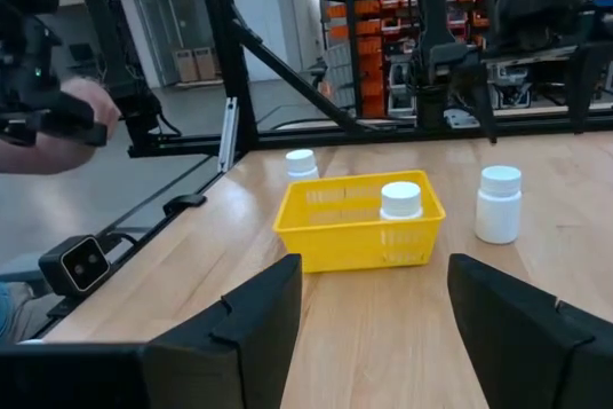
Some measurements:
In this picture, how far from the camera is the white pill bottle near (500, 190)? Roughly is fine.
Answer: about 349 mm
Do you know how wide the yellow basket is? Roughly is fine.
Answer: about 152 mm
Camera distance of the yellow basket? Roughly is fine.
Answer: about 324 mm
